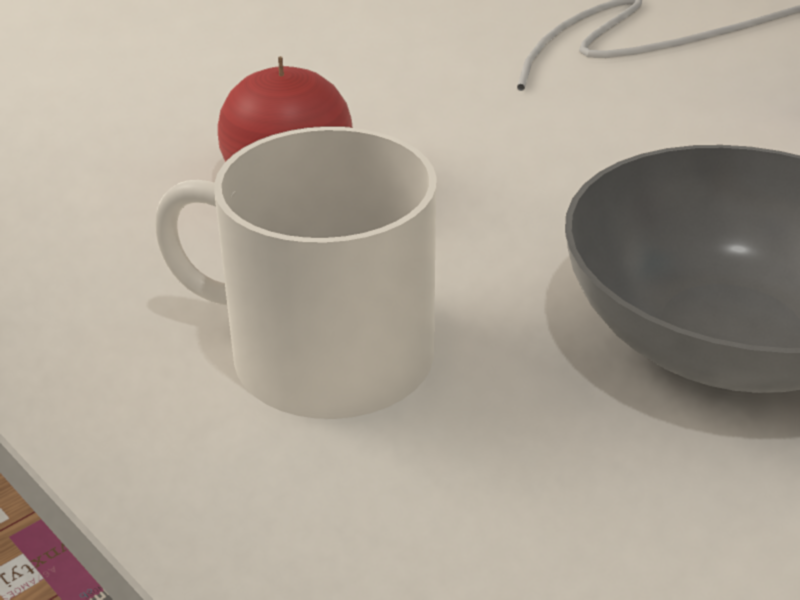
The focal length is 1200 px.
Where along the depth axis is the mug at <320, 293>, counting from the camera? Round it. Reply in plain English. I'd estimate 47 cm.
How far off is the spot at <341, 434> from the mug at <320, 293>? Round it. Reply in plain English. The distance is about 7 cm.
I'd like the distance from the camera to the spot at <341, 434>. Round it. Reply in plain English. It's roughly 50 cm from the lens.
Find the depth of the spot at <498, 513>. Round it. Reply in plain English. 47 cm, roughly.
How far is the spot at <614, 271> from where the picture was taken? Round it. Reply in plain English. It's 57 cm away.
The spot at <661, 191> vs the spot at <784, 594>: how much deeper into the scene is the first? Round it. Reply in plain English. It's 16 cm farther away.
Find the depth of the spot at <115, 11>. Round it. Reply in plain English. Maybe 86 cm.
